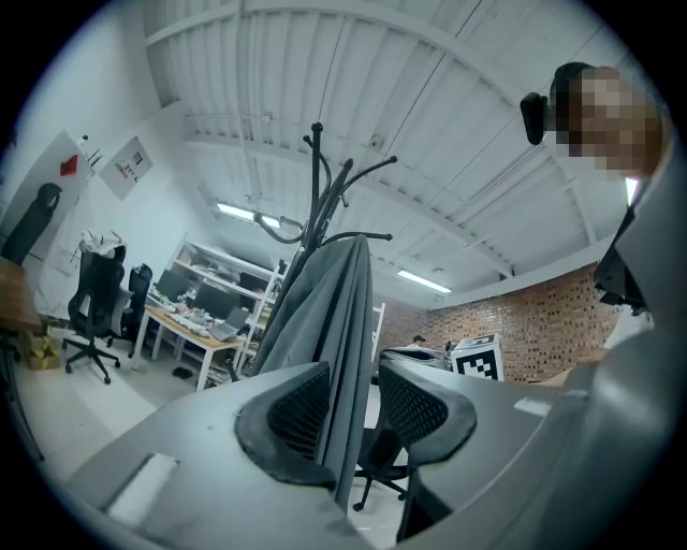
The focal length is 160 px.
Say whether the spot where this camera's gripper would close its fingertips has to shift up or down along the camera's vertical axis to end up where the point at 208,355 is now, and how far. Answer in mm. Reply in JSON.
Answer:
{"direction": "down", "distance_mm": 644}

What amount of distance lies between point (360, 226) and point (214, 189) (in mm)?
2839

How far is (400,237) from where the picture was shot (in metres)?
2.438

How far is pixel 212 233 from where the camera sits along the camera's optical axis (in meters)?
3.009

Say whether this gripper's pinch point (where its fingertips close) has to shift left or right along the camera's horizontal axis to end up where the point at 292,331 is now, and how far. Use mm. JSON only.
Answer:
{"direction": "left", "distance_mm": 82}

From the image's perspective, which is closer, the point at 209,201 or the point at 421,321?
the point at 209,201

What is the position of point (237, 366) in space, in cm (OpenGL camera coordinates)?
(-159.5, -128.8, -191.7)

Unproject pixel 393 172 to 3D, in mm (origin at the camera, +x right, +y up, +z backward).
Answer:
(486, 1129, -1513)

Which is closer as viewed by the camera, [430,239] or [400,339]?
[430,239]

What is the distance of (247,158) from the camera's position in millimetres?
1580

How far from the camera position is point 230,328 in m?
1.557

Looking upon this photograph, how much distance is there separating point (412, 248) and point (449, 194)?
1.149 meters

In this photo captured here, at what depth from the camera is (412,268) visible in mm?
3133

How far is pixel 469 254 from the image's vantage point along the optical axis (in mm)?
2231

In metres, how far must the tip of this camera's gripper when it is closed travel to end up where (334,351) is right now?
0.086

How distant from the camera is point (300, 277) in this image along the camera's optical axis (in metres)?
0.287

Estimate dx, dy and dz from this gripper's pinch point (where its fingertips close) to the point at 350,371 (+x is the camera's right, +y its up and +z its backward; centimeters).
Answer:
(-0.5, -6.3, -7.7)

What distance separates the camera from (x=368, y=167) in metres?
1.535

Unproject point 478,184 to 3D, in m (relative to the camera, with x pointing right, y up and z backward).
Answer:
(1.350, 0.976, -1.267)

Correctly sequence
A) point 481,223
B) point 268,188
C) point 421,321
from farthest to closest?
point 421,321 → point 268,188 → point 481,223

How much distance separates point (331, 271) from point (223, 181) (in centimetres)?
320.1

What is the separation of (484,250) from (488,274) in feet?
3.088

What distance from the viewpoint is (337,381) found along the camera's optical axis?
173 mm

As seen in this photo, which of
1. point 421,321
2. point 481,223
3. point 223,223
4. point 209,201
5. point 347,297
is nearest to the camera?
point 347,297

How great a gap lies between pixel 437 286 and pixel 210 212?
188.40 inches

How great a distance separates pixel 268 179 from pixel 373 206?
1.535 meters
